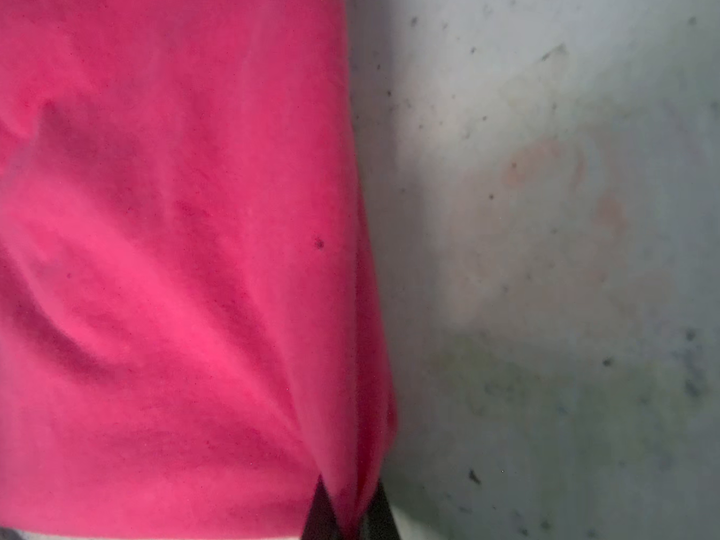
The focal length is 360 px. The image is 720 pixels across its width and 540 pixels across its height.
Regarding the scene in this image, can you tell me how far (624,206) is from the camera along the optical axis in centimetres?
7.7

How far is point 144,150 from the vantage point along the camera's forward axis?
0.343 feet

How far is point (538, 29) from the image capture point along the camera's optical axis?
82 mm

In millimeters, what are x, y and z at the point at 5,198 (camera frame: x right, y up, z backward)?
(-128, 24, -124)

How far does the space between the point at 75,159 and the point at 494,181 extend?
126mm

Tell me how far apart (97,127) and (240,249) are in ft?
0.211

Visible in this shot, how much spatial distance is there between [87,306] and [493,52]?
138 millimetres

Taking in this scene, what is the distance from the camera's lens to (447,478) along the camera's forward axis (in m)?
0.090

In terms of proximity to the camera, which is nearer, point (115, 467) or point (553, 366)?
point (553, 366)

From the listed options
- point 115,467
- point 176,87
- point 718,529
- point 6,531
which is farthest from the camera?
point 6,531

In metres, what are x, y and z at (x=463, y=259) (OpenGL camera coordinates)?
(0.025, 0.002, -0.088)

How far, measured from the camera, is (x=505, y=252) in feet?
0.279

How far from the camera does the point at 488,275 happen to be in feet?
0.283

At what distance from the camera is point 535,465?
8.3 cm

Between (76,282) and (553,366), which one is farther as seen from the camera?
(76,282)

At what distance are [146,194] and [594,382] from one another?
0.123m

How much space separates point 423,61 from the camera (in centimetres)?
9.0

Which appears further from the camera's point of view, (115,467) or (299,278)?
(115,467)

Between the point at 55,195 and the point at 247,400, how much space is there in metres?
0.090

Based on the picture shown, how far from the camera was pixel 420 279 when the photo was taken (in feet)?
0.302

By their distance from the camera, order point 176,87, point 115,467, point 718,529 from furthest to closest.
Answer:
point 115,467
point 176,87
point 718,529

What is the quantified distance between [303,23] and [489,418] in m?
0.098

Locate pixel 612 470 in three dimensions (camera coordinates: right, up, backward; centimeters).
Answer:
(5.3, -3.9, -7.8)
